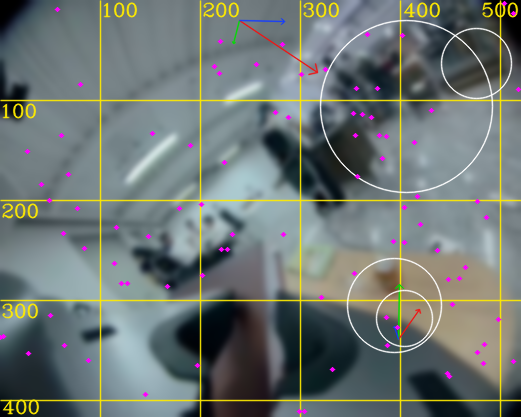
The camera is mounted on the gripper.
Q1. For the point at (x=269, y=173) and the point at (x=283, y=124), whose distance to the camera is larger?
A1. the point at (x=269, y=173)

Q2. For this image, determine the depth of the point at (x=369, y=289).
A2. 0.35 meters

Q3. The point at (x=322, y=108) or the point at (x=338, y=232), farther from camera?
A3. the point at (x=322, y=108)

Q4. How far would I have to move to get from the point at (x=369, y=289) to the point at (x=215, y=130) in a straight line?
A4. 4.78 meters

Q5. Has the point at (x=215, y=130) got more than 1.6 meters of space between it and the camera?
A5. yes

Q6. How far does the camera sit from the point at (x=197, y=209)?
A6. 5.10 meters

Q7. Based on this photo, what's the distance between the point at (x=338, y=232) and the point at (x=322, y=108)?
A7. 5.14 meters

